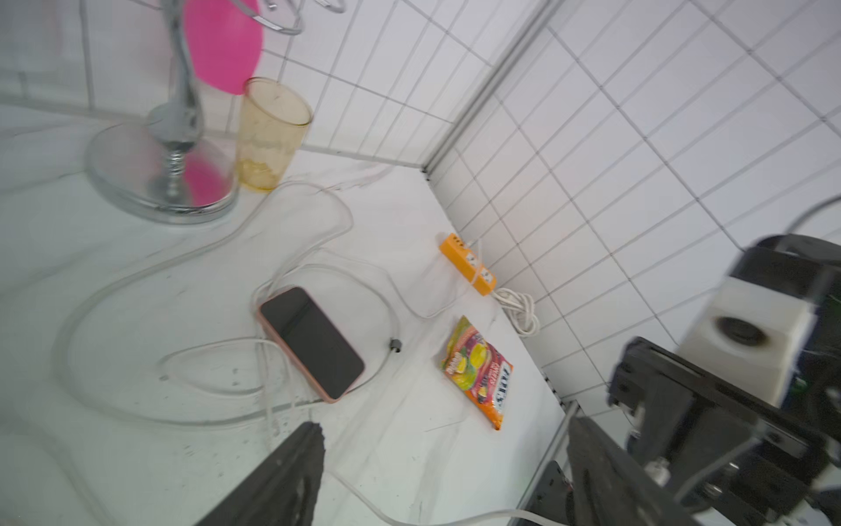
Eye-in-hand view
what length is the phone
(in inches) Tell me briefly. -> 5.8 inches or so.
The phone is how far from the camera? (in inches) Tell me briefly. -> That's 14.9 inches.
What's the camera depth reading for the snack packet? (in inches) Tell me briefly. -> That's 20.6 inches.
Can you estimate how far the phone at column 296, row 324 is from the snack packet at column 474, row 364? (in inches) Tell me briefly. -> approx 12.0 inches
